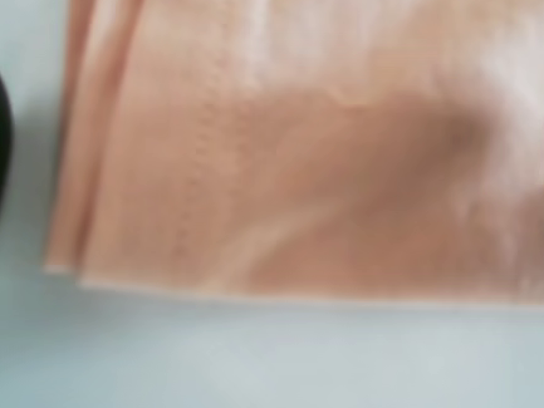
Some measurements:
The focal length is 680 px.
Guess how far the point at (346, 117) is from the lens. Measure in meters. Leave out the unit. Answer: 0.126
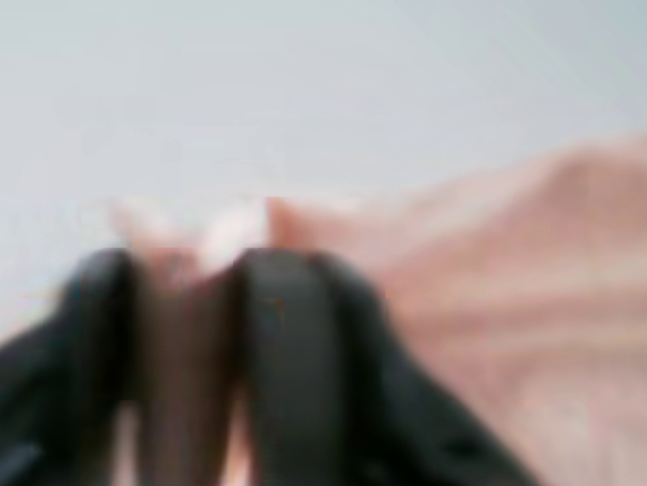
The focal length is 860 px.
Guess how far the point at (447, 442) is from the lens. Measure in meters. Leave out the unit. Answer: 0.083
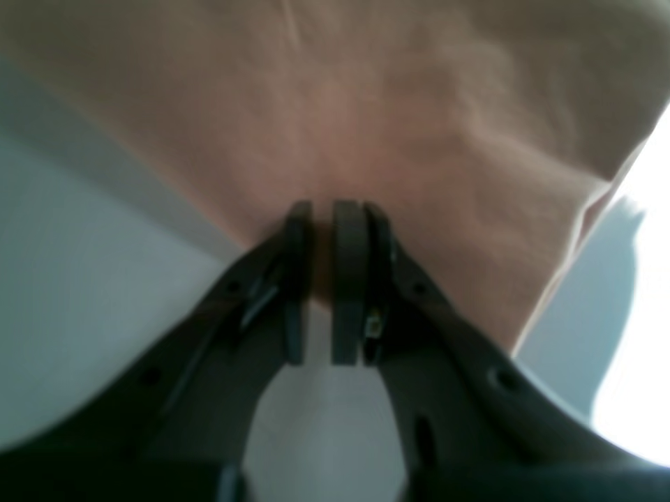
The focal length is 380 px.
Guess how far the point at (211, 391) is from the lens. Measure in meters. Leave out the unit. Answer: 0.067
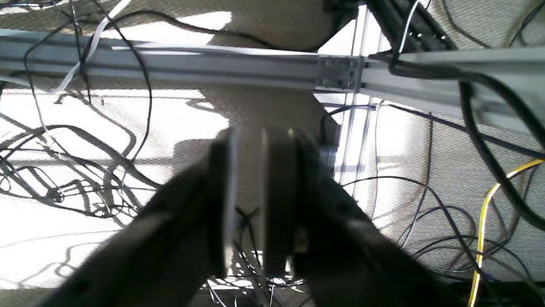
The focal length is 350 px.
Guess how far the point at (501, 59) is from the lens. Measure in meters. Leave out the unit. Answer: 0.275
